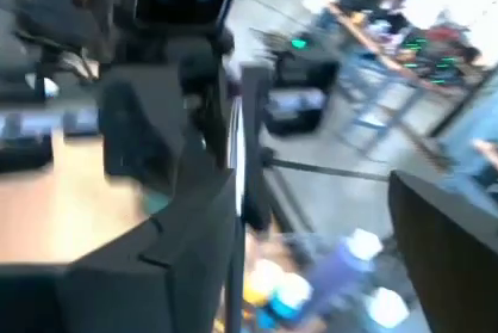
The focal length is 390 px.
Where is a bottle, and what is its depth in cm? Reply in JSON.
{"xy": [344, 266], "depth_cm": 43.9}
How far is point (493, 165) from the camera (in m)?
2.89
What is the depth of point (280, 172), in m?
2.46
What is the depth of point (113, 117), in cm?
16.3
